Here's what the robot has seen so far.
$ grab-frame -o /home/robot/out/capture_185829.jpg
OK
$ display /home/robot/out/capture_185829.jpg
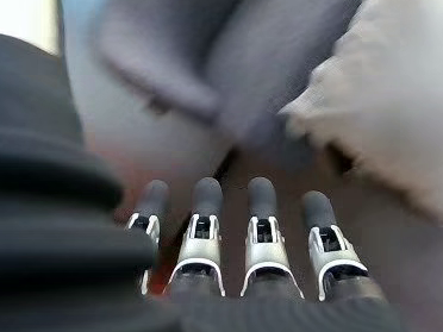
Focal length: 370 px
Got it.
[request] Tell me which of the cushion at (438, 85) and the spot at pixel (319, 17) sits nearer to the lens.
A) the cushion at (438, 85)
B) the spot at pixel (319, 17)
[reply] A)
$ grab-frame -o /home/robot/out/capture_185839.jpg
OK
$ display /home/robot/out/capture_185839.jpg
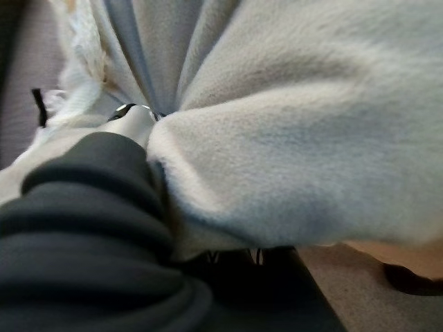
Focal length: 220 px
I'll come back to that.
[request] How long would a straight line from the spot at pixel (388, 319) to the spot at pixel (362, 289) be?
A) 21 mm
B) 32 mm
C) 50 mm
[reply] C)
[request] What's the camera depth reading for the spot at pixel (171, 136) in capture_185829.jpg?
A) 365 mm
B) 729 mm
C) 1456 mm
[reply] C)
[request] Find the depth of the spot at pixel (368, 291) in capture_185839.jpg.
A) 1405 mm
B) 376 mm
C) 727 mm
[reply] B)
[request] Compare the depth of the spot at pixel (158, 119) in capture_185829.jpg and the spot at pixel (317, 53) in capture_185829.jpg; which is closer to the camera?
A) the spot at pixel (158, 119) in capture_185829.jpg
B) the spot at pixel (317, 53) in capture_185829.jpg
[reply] B)
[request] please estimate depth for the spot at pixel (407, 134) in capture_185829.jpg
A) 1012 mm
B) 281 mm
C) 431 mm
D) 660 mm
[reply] D)
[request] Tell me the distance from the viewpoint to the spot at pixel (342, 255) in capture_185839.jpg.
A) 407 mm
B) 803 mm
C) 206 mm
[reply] A)
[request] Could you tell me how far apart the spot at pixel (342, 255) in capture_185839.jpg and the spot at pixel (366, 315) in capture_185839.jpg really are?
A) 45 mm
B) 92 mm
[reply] B)
